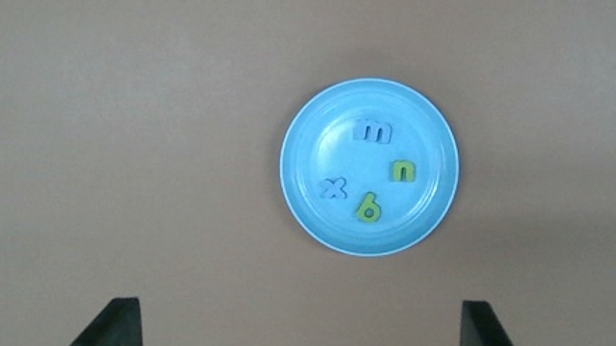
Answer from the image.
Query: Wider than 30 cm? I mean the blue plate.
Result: no
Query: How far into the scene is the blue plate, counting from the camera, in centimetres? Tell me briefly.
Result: It's 63 cm away.
